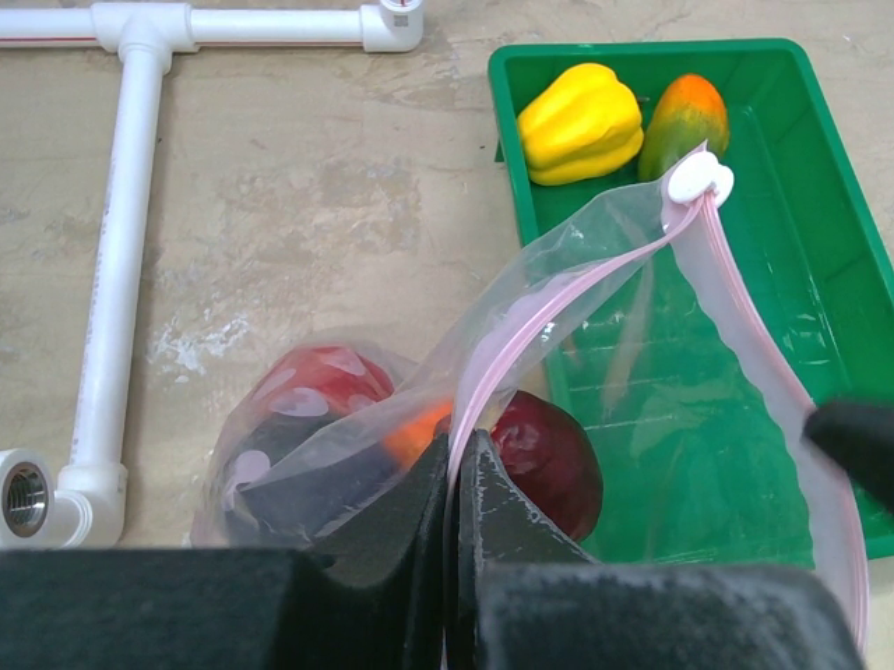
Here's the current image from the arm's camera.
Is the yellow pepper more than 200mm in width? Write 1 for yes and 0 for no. 0
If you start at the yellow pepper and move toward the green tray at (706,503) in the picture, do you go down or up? down
